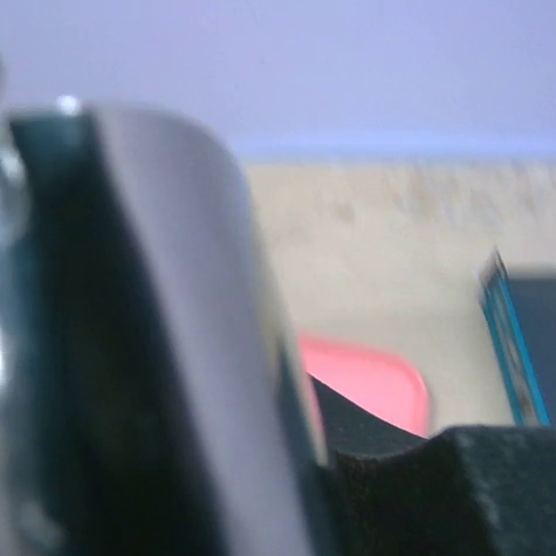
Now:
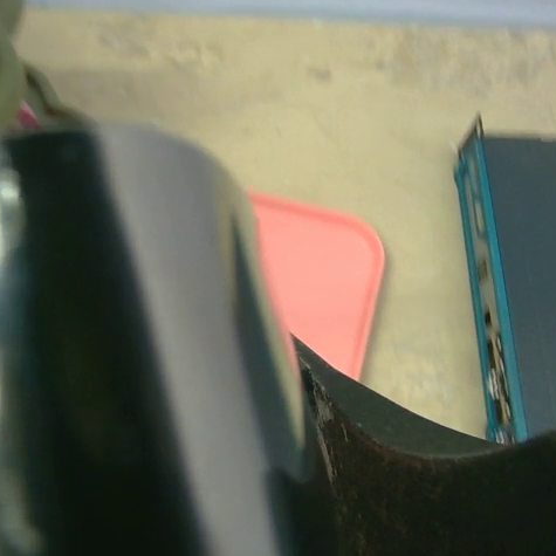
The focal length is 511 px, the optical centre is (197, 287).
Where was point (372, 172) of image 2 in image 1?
[403, 306]
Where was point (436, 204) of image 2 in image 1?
[467, 335]
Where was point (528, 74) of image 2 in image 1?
[535, 204]
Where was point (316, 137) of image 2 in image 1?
[346, 273]
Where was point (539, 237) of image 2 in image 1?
out of view
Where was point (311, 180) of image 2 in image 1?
[346, 317]
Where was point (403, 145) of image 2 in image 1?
[428, 278]
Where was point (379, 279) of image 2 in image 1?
[424, 415]
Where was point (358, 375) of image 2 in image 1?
hidden
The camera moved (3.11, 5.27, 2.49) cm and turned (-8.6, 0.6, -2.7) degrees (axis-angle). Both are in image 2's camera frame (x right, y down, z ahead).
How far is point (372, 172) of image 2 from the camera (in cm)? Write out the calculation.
Match in image 1: (403, 306)
Lens distortion: small
Corrected for the turn = (403, 306) rotated by (8.6, -0.6, 2.7) degrees = (398, 239)
Shift in y = 239 - 172 = 67 px
Pixels from centre = 239 - 287 = -48 px
Depth = (focal length * move down - pixels from centre * move ahead) / shift = (511 * 5.27 - (-48) * 2.49) / 67 = (2692.97 - (-119.52)) / 67 = 2812.49 / 67 = 42.0 cm
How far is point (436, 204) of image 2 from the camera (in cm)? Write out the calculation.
Match in image 1: (467, 335)
Lens distortion: small
Corrected for the turn = (467, 335) rotated by (8.6, -0.6, 2.7) degrees = (458, 271)
Shift in y = 271 - 204 = 67 px
Pixels from centre = 271 - 287 = -16 px
Depth = (focal length * move down - pixels from centre * move ahead) / shift = (511 * 5.27 - (-16) * 2.49) / 67 = (2692.97 - (-39.84)) / 67 = 2732.81 / 67 = 40.8 cm
